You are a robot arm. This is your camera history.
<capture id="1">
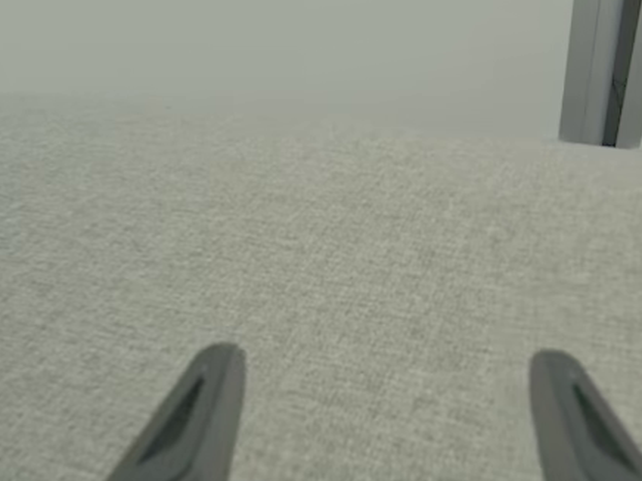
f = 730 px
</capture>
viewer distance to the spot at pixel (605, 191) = 9.6 inches
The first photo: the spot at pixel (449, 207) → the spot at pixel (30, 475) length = 5.7 inches
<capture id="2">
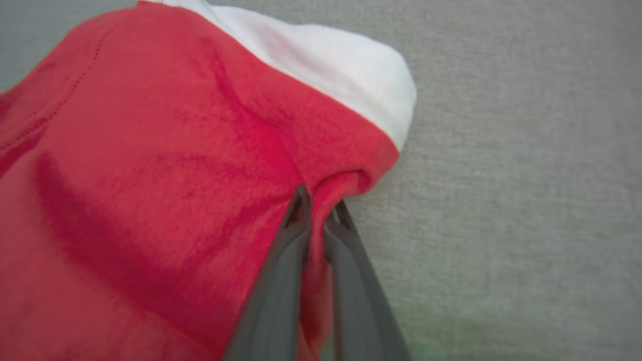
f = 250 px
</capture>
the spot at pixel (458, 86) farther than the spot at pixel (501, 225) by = 0.9 inches
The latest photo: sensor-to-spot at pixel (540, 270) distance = 3.9 inches
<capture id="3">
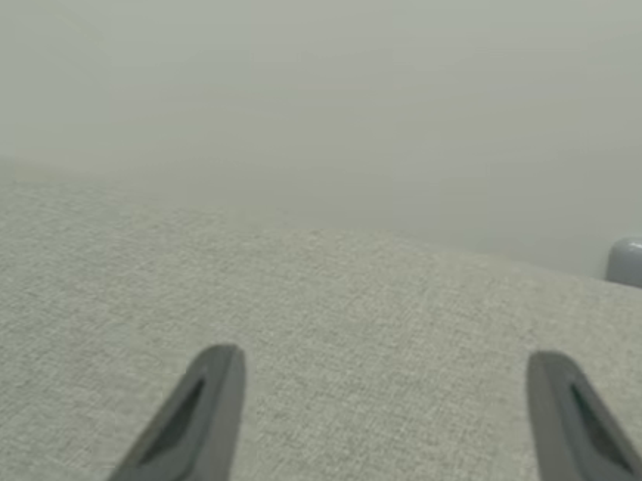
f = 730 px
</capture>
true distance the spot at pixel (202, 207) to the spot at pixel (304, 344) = 6.5 inches
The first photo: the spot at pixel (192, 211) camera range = 9.4 inches
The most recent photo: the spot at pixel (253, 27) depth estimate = 26.5 inches
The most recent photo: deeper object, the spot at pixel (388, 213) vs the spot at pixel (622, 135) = The spot at pixel (388, 213)
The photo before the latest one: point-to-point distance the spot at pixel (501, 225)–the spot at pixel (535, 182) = 1.1 inches
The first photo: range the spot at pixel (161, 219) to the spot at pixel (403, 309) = 3.6 inches
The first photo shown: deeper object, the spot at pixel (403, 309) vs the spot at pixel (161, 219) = The spot at pixel (161, 219)
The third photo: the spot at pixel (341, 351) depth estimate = 10.3 inches
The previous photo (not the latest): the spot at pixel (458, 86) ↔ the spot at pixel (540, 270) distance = 3.7 inches
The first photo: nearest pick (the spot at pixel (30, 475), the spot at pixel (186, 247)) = The spot at pixel (30, 475)
